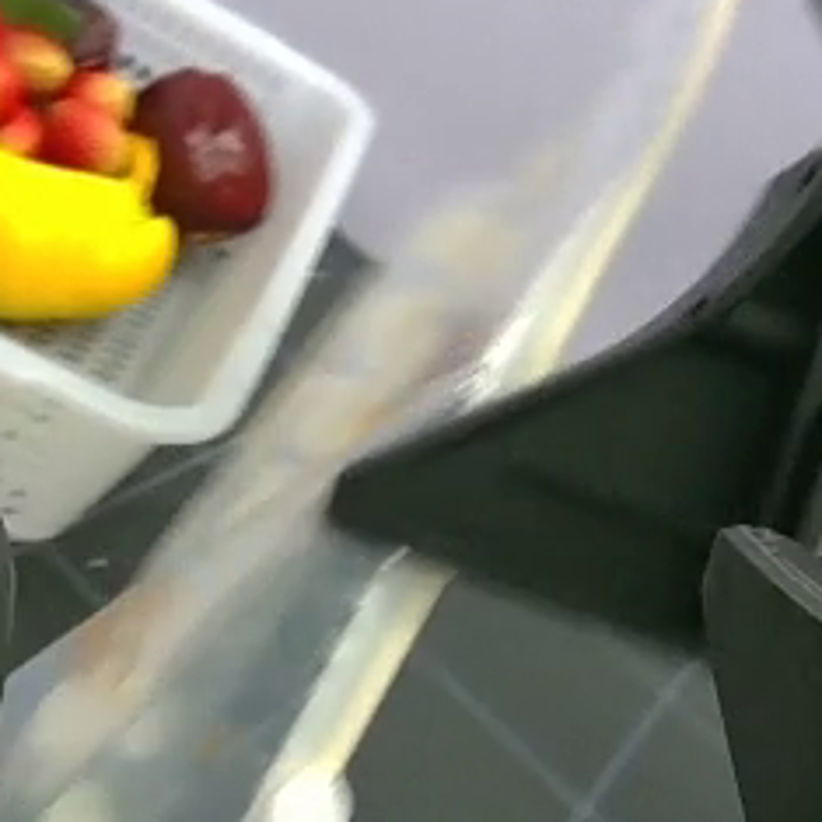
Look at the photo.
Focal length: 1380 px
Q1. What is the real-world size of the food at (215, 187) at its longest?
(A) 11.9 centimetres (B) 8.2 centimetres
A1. (B) 8.2 centimetres

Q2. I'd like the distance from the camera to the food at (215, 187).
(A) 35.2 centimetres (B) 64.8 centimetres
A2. (B) 64.8 centimetres

